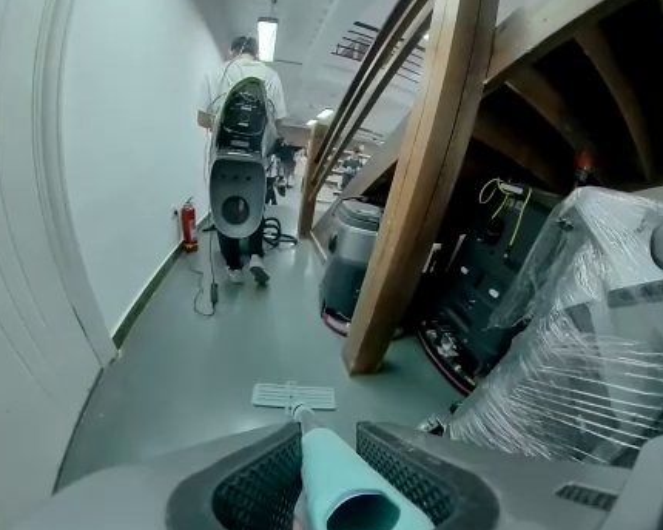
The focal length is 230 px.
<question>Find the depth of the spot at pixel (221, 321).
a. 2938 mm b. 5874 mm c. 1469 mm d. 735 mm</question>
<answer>c</answer>
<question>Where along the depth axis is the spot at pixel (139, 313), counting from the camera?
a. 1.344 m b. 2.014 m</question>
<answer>a</answer>
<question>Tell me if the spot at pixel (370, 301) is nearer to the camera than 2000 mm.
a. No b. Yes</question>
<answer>b</answer>
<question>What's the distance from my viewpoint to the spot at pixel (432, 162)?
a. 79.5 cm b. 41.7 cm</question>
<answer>a</answer>
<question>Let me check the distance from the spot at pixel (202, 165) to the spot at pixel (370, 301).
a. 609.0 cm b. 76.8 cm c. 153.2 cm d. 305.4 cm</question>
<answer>d</answer>
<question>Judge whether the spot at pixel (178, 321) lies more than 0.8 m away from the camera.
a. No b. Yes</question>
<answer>b</answer>
